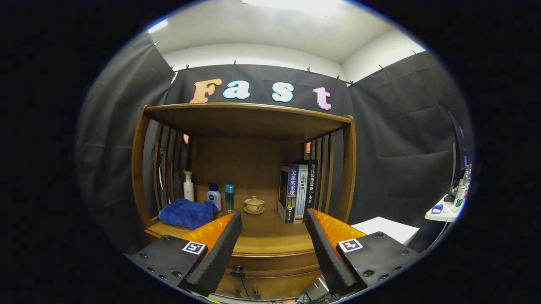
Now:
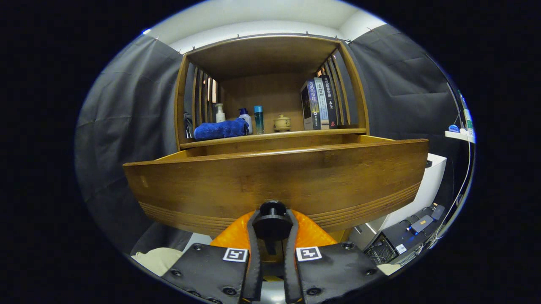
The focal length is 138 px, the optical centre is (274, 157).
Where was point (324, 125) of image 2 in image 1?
[297, 219]
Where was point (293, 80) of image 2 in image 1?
[276, 151]
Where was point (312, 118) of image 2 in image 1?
[286, 210]
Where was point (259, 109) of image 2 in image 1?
[231, 189]
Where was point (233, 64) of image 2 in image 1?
[206, 127]
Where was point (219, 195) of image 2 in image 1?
out of view
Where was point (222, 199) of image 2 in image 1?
out of view
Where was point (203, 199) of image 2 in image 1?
out of view
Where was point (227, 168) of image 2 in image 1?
out of view
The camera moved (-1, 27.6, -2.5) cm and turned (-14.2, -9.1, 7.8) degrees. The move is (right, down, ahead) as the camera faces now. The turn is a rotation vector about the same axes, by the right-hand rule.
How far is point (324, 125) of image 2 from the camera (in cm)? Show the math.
Same point in image 1: (297, 219)
Lens distortion: too large to triangulate
Depth by eye ≈ 50.6 cm
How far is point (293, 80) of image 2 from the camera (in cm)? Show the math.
Same point in image 1: (276, 151)
Lens distortion: too large to triangulate
Depth by eye ≈ 62.6 cm
